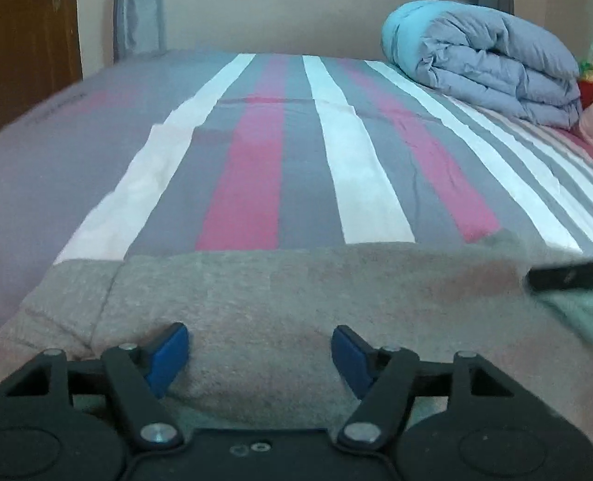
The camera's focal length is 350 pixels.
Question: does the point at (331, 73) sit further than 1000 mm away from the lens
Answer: No

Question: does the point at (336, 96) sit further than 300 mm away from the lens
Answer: Yes

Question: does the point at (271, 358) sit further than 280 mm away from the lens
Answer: No

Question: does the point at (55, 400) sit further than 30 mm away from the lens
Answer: Yes

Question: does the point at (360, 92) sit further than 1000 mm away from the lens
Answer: No

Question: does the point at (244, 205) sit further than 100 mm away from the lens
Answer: Yes

